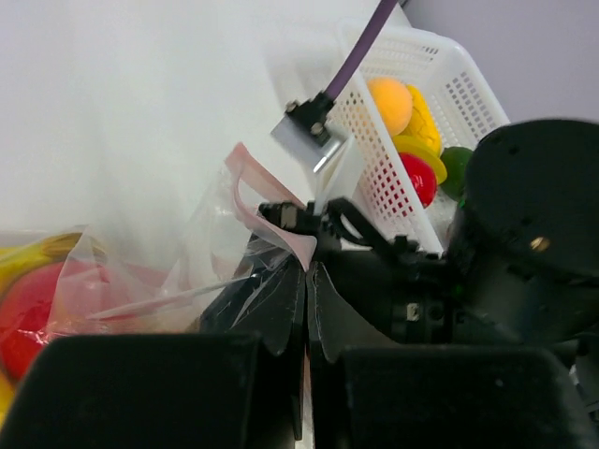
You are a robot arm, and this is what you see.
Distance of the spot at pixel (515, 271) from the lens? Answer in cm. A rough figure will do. 11 centimeters
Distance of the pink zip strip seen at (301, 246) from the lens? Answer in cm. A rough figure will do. 15 centimeters
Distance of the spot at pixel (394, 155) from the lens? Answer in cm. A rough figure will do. 37 centimeters
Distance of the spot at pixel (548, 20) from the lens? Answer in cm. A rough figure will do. 58 centimeters
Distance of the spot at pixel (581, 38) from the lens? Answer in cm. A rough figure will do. 56 centimeters
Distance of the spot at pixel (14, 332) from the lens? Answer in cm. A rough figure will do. 25 centimeters
